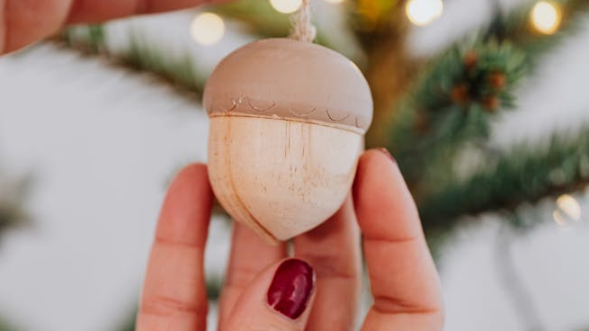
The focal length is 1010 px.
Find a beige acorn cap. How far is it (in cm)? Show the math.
Pixel: (290, 85)
Opposite edges: (209, 77), (370, 93)
Size in pixels = sqrt((370 - 209)**2 + (93 - 77)**2) = 162 px
Physical size ~ 4.1 cm
Depth = focal length * physical size / size in pixels = 1010 * 4.1 / 162 = 25.6 cm
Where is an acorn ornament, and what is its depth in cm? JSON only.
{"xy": [299, 77], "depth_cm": 25.5}
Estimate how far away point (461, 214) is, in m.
0.302
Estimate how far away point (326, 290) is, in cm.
30.9
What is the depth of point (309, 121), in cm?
25.5
